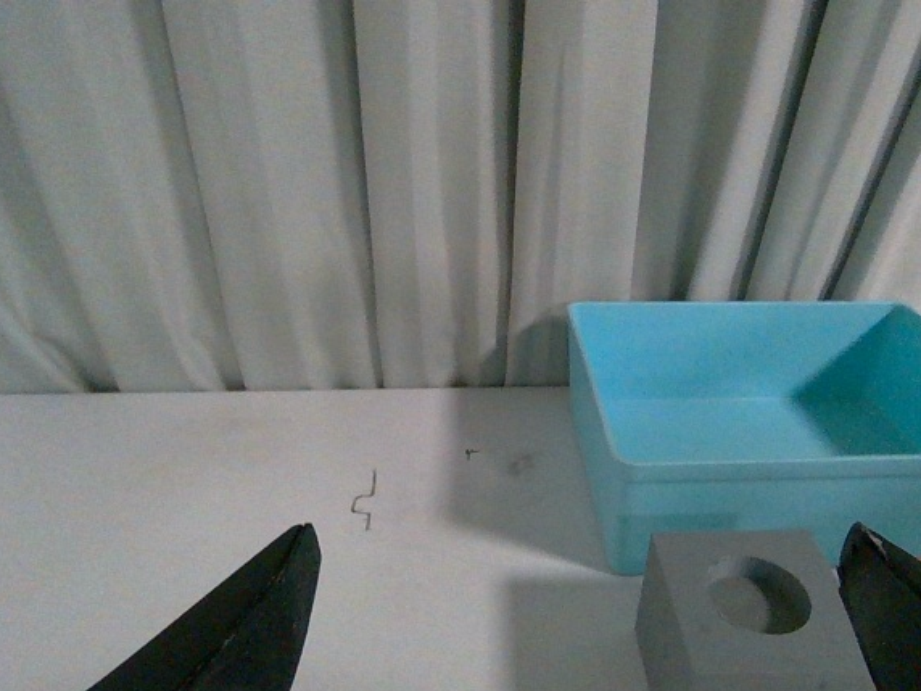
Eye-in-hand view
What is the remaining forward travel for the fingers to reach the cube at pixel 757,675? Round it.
approximately 10 cm
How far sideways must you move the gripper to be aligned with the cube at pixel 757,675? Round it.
right 10 cm
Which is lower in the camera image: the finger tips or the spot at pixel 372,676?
the spot at pixel 372,676
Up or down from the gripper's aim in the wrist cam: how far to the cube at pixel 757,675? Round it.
down 17 cm
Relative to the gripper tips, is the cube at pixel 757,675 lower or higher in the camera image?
lower
